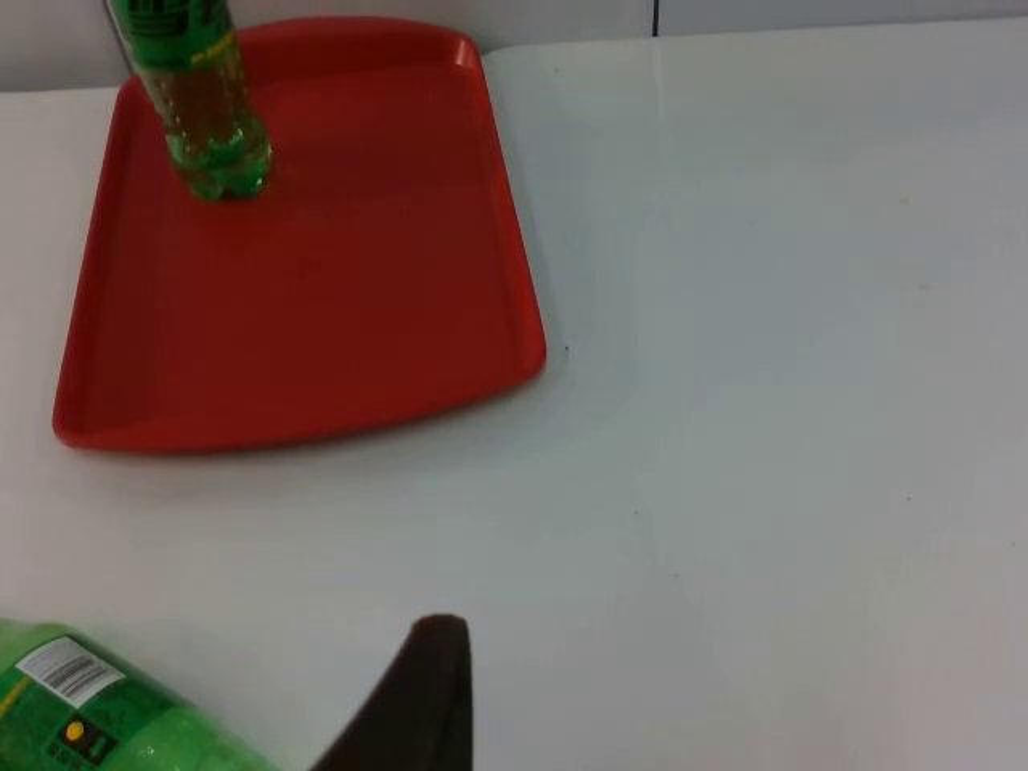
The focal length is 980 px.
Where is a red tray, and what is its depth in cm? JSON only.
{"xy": [358, 297], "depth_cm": 56.2}
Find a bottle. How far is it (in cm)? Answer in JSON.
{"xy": [180, 40], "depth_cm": 53.6}
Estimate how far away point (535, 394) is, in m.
0.51
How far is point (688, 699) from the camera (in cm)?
39.8
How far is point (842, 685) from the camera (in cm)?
39.8
